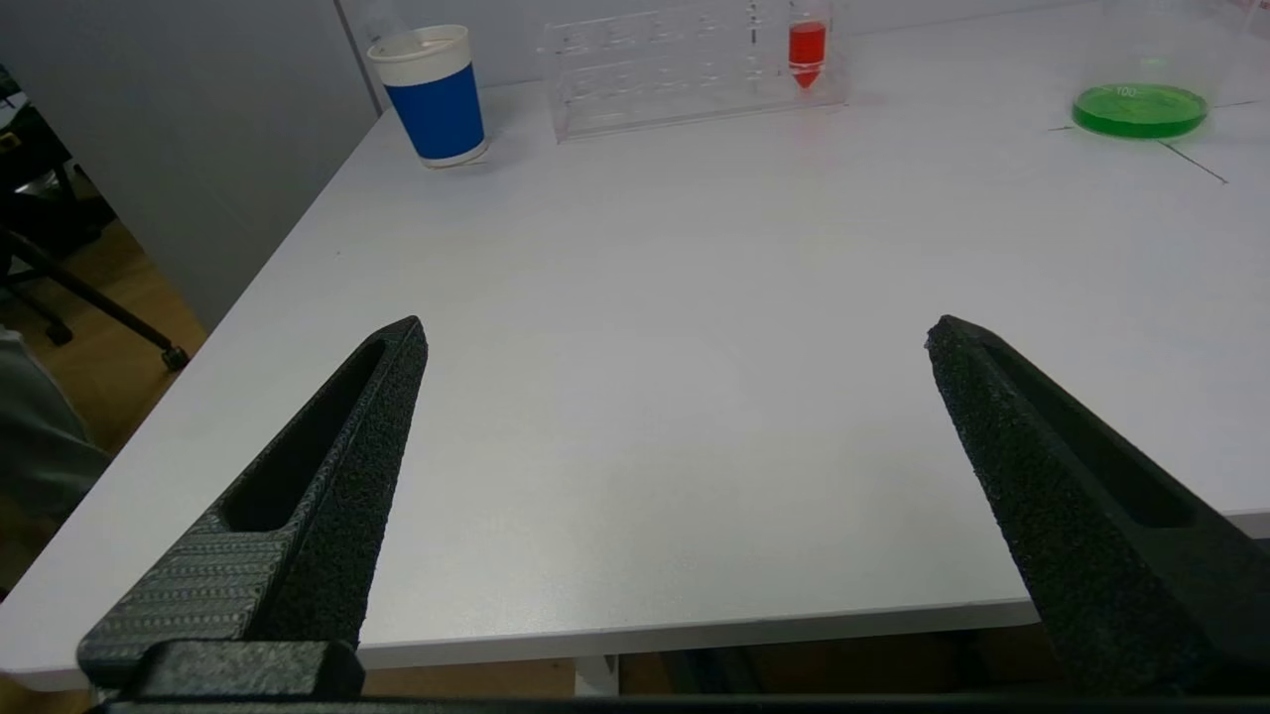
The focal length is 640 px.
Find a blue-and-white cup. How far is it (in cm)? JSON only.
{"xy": [421, 58], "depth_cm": 47.0}
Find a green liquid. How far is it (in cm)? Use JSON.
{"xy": [1122, 110], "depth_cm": 41.0}
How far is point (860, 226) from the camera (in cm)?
37.8
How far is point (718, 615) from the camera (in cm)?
21.6
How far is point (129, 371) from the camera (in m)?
1.830
